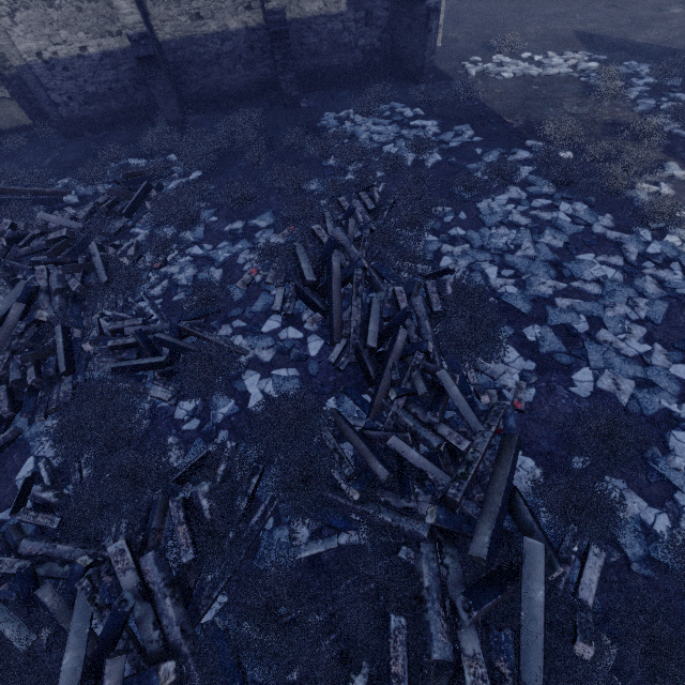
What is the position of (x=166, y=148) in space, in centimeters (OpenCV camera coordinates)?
(-614, -677, 1194)

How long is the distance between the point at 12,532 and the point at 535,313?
362 inches

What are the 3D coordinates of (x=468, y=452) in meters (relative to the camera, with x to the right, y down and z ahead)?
(1.75, 1.53, 4.77)

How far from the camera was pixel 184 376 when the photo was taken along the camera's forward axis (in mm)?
6023

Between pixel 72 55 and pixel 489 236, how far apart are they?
14596mm

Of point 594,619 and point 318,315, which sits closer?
point 594,619

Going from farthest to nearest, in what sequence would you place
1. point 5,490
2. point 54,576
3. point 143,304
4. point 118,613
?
point 143,304 > point 5,490 > point 54,576 > point 118,613

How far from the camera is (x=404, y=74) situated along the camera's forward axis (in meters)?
13.2

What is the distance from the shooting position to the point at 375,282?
23.4 ft

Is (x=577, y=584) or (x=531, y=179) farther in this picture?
(x=531, y=179)

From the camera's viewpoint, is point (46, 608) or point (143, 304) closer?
point (46, 608)

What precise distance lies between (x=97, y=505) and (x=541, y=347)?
7555 millimetres

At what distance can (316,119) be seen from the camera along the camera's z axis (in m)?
12.2

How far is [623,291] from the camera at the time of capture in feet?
21.5

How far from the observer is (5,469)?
5.63 meters

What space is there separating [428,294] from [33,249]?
31.3 feet

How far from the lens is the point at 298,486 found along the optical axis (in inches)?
196

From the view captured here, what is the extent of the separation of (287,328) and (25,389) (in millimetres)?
5125

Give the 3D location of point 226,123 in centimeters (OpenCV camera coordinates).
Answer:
(-396, -746, 1167)

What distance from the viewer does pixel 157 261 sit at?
8164mm

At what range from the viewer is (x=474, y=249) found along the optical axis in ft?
24.9

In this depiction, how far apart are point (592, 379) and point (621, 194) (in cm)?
561

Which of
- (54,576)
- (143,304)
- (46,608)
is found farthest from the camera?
(143,304)
